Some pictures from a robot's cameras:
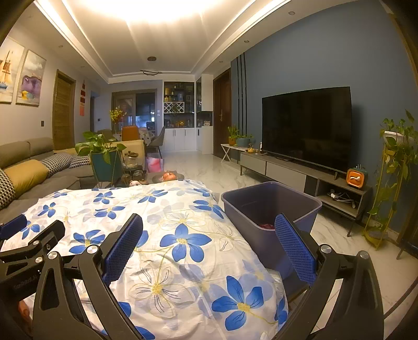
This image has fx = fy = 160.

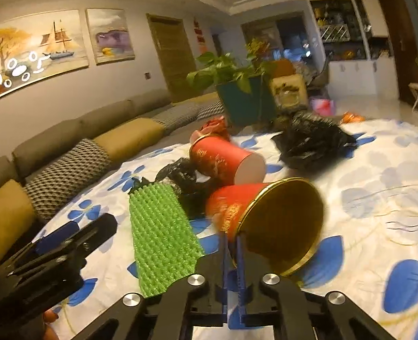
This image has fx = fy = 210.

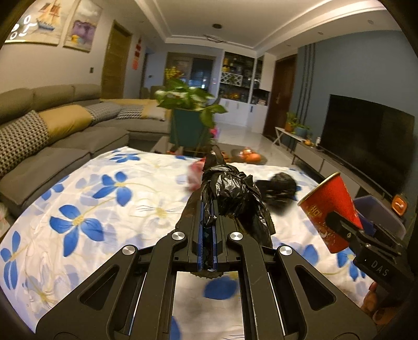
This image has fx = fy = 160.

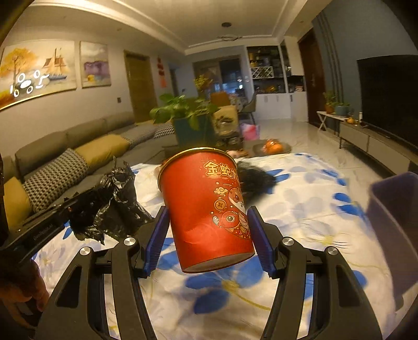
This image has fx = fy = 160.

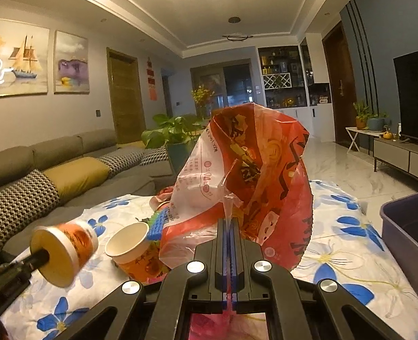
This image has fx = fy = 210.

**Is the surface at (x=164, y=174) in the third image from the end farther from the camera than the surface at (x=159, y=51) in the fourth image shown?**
No

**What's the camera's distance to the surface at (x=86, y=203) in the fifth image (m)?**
1.24 m

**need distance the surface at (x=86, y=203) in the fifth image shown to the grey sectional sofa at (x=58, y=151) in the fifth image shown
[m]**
0.75 m

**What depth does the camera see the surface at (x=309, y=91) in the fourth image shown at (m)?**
3.13 m

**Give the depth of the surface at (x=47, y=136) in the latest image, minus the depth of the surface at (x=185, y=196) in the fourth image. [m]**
1.53 m

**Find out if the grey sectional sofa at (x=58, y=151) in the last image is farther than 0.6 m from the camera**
Yes

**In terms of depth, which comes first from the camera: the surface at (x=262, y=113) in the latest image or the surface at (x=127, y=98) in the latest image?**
The surface at (x=262, y=113) in the latest image

